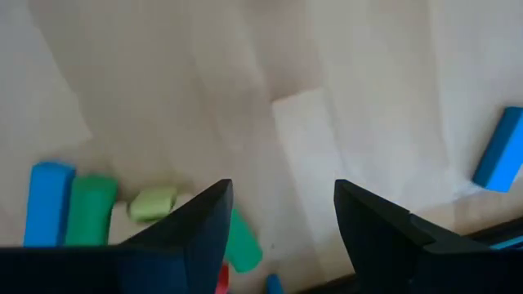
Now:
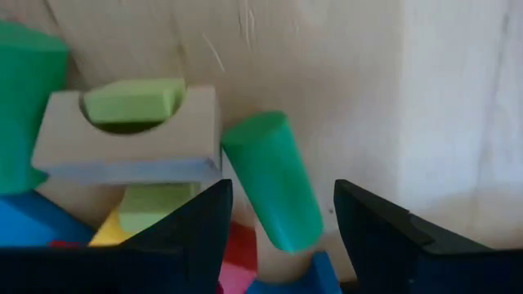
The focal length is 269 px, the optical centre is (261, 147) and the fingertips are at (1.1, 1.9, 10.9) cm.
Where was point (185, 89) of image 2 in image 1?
[177, 195]
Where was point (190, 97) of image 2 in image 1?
[180, 200]
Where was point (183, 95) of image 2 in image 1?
[176, 199]
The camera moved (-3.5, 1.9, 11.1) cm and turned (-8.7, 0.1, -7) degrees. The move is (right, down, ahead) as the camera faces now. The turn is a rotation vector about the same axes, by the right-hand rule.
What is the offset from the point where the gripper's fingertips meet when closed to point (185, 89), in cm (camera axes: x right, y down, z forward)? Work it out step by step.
Match in image 1: (177, 195)
Lens distortion: small
Without the rotation = (177, 195) rotated by (8.7, -0.1, 7) degrees = (175, 143)
Parallax in y = 143 - 89 = 54 px
Pixels from centre = 143 - 147 = -4 px
Depth = (focal length * move down - pixels from centre * move ahead) / parallax = (269 * 1.9 - (-4) * 11.1) / 54 = (511.1 - (-44.4)) / 54 = 555.5 / 54 = 10.3 cm
Right of the camera = (x - centre x) * depth / focal length = (185 - 261) * 10.3 / 269 = -2.9 cm
Down from the camera = (y - centre y) * depth / focal length = (89 - 147) * 10.3 / 269 = -2.2 cm
From the fingertips = (right, down, depth) - fingertips = (-2.9, -2.2, 10.3) - (1.1, 1.9, 10.9) = (-4.0, -4.1, -0.6) cm
Would the fingertips close on that exact spot? no
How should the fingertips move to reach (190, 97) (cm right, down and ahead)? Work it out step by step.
Match in image 1: (180, 200)
Lens distortion: small
Without the rotation = (180, 200) rotated by (8.7, -0.1, 7) degrees = (177, 149)
Parallax in y = 149 - 97 = 52 px
Pixels from centre = 149 - 147 = 2 px
Depth = (focal length * move down - pixels from centre * move ahead) / parallax = (269 * 1.9 - 2 * 11.1) / 52 = (511.1 - 22.2) / 52 = 488.9 / 52 = 9.4 cm
Right of the camera = (x - centre x) * depth / focal length = (190 - 261) * 9.4 / 269 = -2.5 cm
Down from the camera = (y - centre y) * depth / focal length = (97 - 147) * 9.4 / 269 = -1.7 cm
From the fingertips = (right, down, depth) - fingertips = (-2.5, -1.7, 9.4) - (1.1, 1.9, 10.9) = (-3.6, -3.6, -1.5) cm
Would the fingertips close on that exact spot? no
